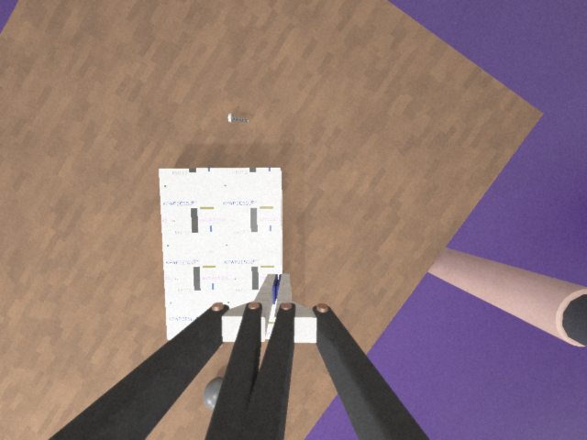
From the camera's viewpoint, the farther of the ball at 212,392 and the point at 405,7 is the point at 405,7.
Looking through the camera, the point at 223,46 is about 31.8 centimeters away.
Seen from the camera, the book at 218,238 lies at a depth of 30.5 centimeters.
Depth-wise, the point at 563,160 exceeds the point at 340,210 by 90.7 centimeters.
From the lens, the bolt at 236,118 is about 31.7 centimeters away.
